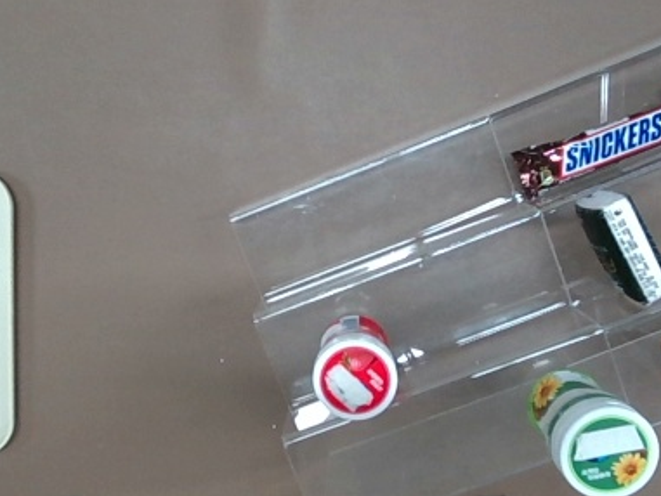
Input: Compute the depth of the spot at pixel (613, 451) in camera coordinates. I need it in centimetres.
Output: 34.0
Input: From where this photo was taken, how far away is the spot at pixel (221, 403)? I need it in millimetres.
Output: 600
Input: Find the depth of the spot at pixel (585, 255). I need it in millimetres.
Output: 568
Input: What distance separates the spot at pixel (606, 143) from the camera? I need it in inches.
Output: 19.0
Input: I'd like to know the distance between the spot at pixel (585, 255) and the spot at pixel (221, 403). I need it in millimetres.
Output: 334
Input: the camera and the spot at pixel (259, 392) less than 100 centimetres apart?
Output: yes
